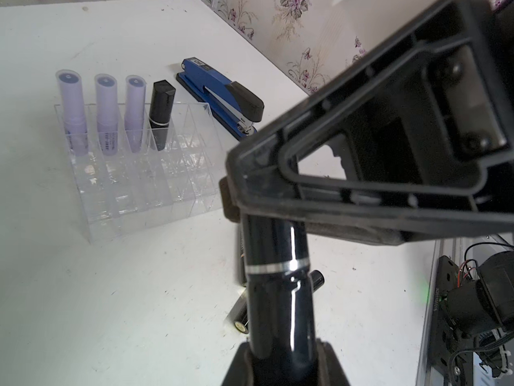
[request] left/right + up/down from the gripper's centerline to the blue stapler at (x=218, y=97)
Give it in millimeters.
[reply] 107 millimetres left, 27 millimetres up
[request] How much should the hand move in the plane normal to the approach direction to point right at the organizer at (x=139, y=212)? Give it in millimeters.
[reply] 160 millimetres left, 57 millimetres down
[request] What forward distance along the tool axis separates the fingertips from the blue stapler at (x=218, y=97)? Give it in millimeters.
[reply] 383 millimetres
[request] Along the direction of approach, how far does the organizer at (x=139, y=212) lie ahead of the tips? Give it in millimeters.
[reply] 196 millimetres
